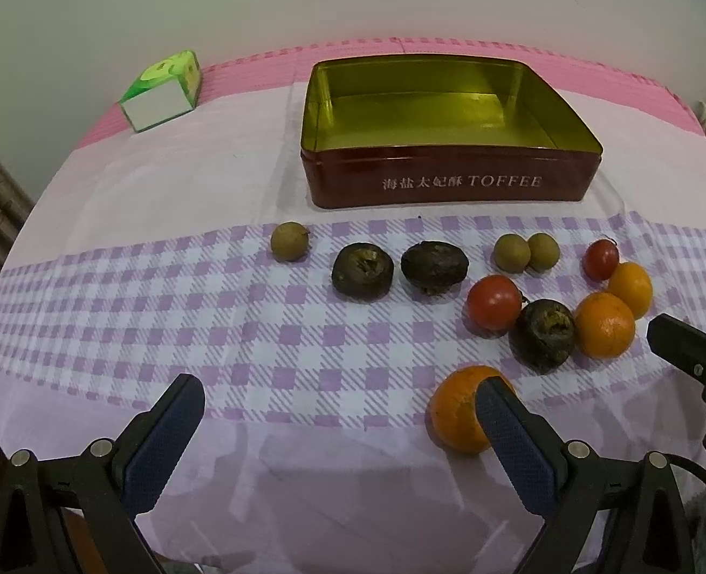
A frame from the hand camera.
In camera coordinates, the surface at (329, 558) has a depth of 0.116 meters.
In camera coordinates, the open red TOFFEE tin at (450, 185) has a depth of 0.214 meters.
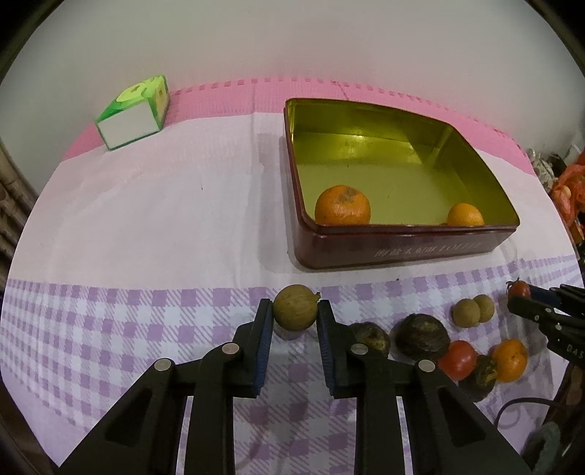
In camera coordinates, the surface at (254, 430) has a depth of 0.103 meters.
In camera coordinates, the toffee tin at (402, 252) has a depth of 0.150 meters.
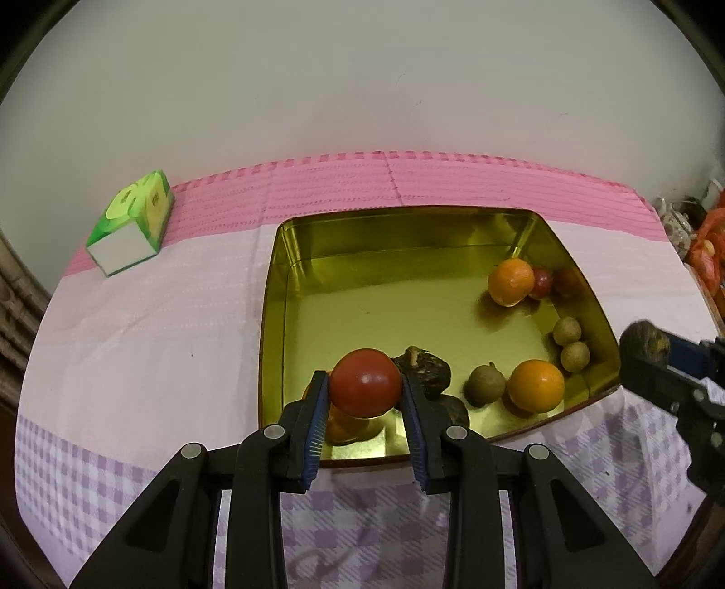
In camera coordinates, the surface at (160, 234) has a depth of 0.272 meters.
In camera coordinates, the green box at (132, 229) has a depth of 0.223 meters.
